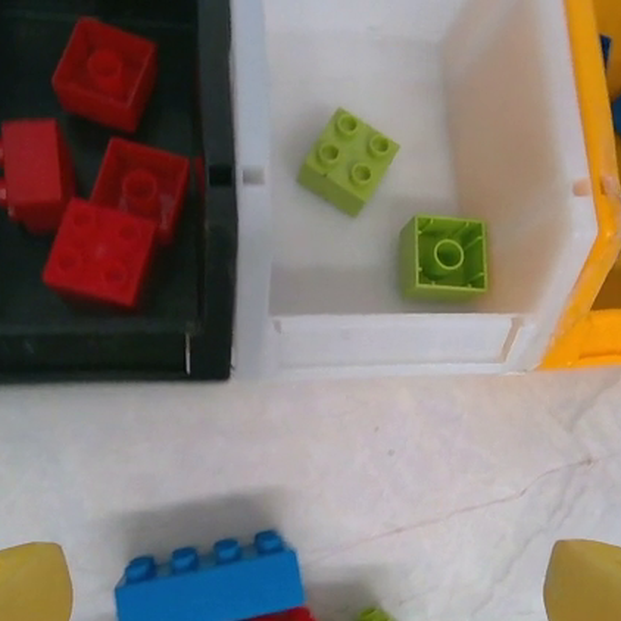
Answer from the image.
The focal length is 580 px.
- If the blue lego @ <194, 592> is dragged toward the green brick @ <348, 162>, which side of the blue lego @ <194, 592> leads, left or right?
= right
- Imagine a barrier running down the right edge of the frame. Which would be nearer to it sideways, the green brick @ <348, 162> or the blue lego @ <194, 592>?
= the green brick
